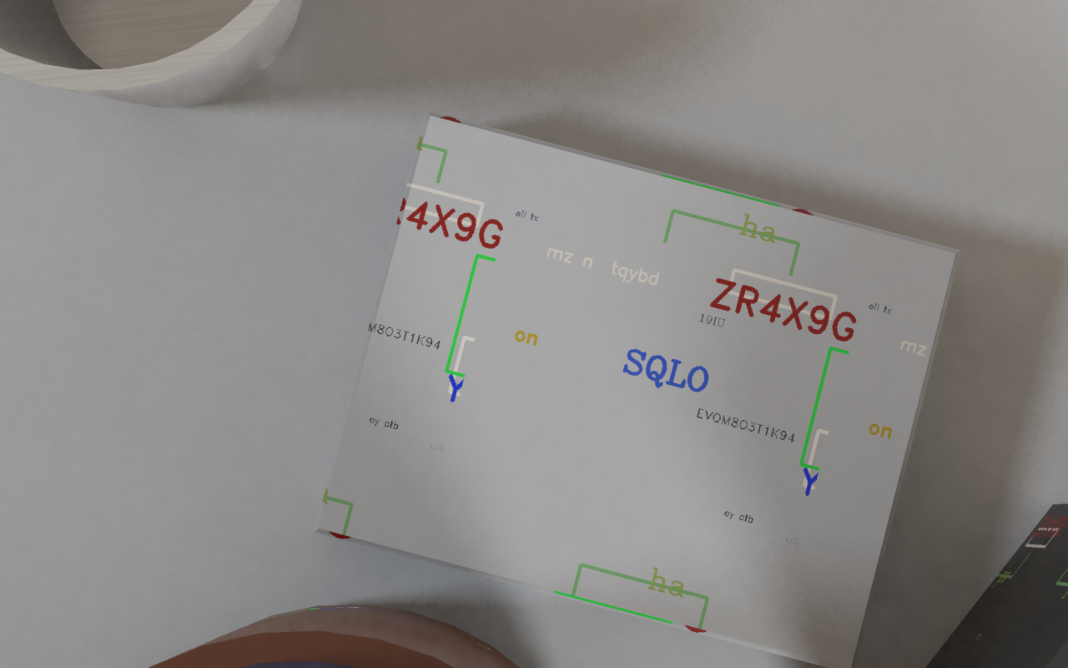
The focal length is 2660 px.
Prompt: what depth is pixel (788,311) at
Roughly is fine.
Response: 17 inches

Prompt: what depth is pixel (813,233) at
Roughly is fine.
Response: 17 inches

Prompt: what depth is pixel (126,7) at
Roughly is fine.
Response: 18 inches

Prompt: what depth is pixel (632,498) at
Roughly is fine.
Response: 17 inches

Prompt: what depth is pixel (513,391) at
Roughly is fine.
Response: 17 inches

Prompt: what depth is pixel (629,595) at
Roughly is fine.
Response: 17 inches

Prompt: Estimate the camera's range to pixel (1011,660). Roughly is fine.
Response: 15 inches

